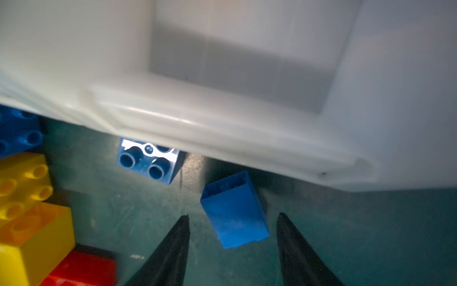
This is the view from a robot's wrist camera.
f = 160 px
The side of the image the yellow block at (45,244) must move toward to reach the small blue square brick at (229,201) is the right.
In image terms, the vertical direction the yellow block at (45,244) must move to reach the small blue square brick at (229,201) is up.
